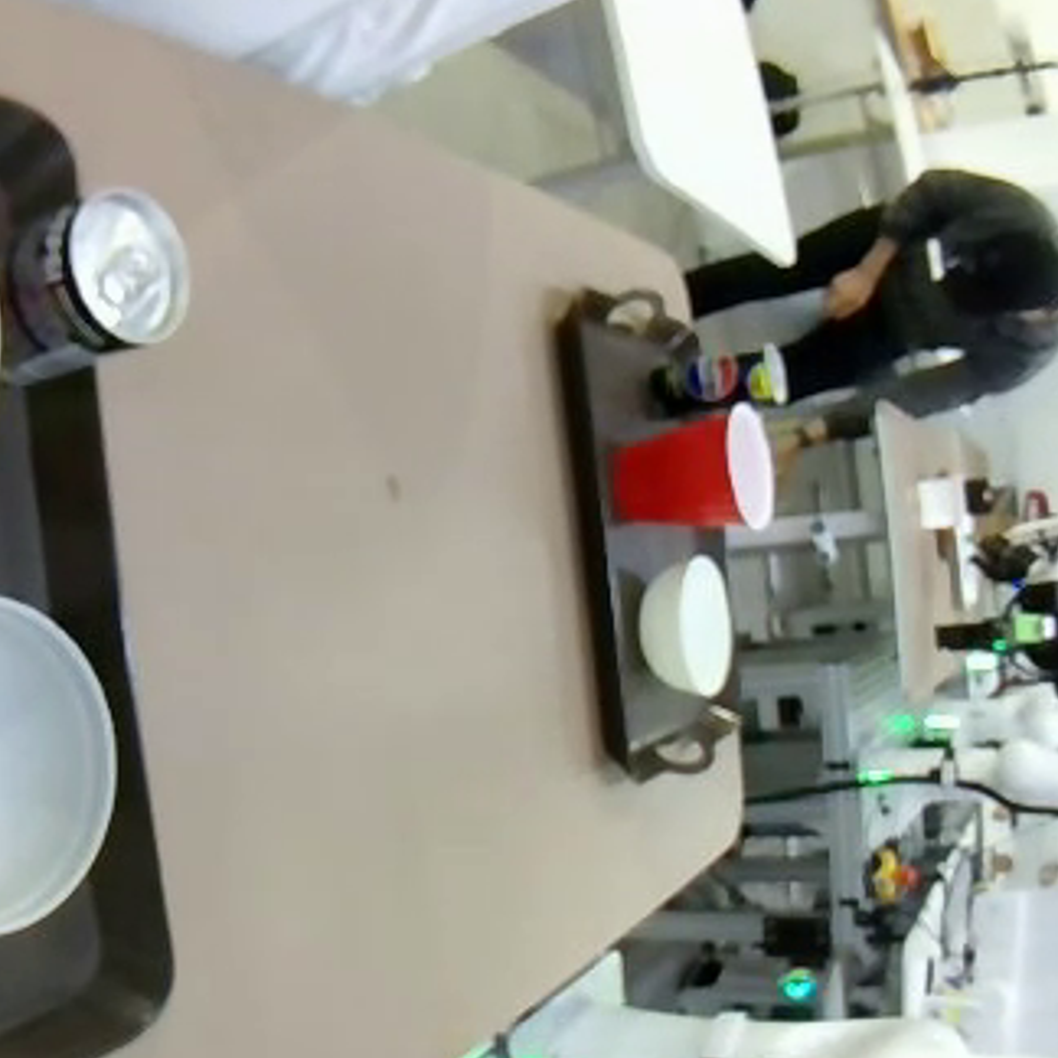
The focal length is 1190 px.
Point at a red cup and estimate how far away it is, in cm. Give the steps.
Pixel: (700, 475)
Edges: (693, 422), (693, 524)
Size in the image = 524 - 422 = 102 px
Physical size ~ 8.1 cm
Depth = focal length * physical size / size in the image = 1190 * 8.1 / 102 = 94.5 cm
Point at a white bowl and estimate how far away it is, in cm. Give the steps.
Pixel: (687, 615)
Edges: (687, 563), (687, 690)
Size in the image = 690 - 563 = 127 px
Physical size ~ 10.2 cm
Depth = focal length * physical size / size in the image = 1190 * 10.2 / 127 = 95.6 cm
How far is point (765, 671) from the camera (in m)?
2.37
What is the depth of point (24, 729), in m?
0.42
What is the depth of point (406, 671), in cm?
68.7
